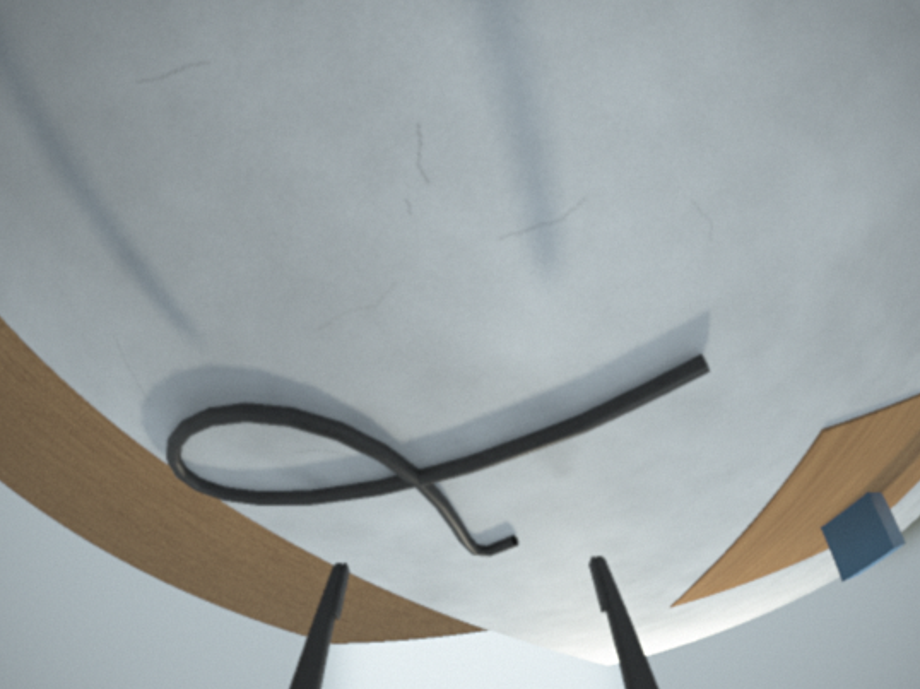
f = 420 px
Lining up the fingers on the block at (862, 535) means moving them 29.1 centimeters to the right and 9.2 centimeters down.
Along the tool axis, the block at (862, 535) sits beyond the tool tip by 4.0 centimeters.
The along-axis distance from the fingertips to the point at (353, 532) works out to 3.3 centimeters.
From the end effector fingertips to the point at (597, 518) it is 6.9 centimeters.
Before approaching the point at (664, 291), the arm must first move 4.1 centimeters to the right and 8.0 centimeters up.
